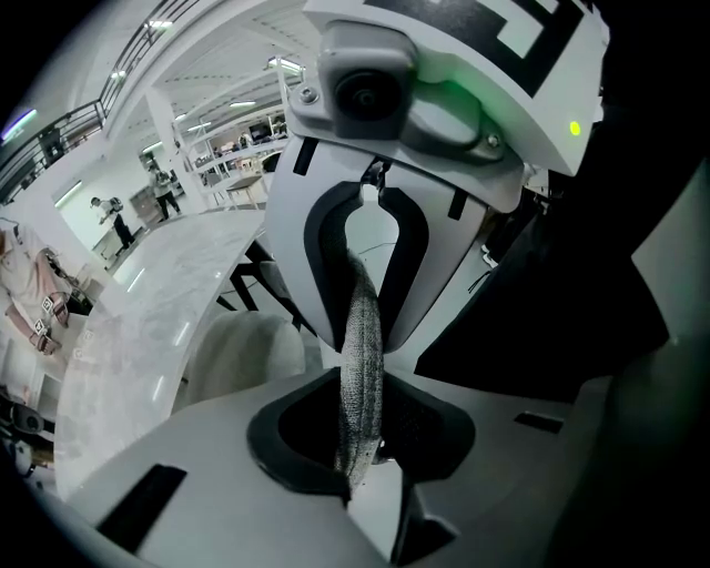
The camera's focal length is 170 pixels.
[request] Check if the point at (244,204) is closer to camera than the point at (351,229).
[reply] No.
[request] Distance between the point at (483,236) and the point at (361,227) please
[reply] 130 cm.
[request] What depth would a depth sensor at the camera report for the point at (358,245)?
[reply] 147 cm.
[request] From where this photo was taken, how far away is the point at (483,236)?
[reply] 149 cm.
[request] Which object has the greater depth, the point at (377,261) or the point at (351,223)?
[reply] The point at (351,223).
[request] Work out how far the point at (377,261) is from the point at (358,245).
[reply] 25 cm.
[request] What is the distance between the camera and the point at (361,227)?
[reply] 164 cm.
